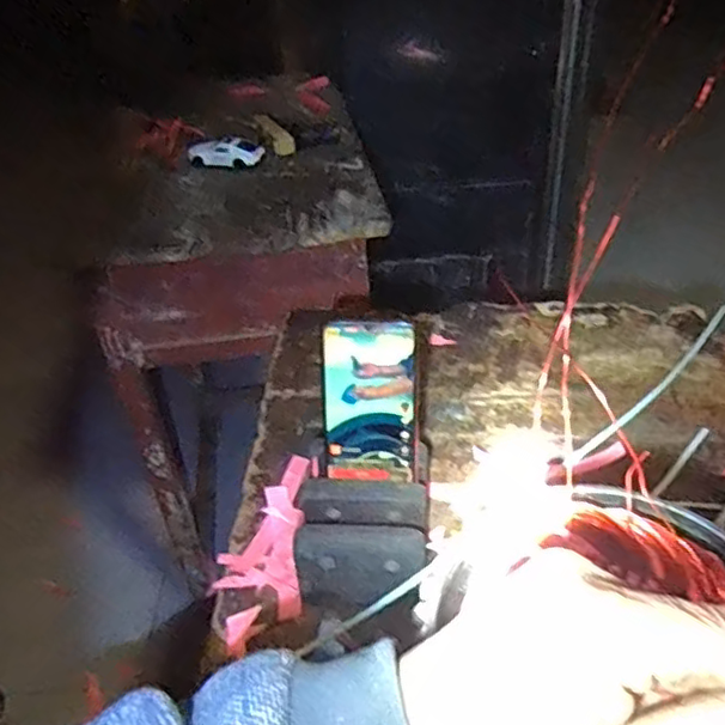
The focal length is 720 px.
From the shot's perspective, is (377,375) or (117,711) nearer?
(117,711)

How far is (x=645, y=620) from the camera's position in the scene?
0.213m

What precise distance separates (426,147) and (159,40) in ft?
1.598

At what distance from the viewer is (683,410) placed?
2.404 feet

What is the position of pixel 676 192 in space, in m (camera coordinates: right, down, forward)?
(0.867, -0.470, 1.991)

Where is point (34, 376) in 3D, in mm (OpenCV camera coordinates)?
(-710, 30, 1560)

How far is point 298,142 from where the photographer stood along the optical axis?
985 mm

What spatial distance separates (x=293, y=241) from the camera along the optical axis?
82.8 centimetres

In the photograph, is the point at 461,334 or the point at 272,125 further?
the point at 272,125

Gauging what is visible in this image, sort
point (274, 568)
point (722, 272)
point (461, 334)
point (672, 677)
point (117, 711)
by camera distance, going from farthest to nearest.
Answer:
point (722, 272)
point (461, 334)
point (274, 568)
point (117, 711)
point (672, 677)

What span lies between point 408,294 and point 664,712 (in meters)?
1.167

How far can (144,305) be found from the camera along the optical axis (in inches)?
35.60

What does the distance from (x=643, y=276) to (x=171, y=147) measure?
143.9cm

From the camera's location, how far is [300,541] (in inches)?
22.05

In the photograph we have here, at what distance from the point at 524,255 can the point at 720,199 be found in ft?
3.107

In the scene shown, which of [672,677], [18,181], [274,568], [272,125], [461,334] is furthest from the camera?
[18,181]

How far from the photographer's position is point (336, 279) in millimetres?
894

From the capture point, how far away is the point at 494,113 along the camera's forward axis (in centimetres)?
125.4

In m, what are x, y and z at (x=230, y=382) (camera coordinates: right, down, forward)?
(-0.285, 0.043, 1.554)

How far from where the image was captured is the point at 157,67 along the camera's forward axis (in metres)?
1.249

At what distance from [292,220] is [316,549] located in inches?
16.10

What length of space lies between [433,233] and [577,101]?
0.342 metres

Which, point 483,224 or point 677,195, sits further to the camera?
point 677,195
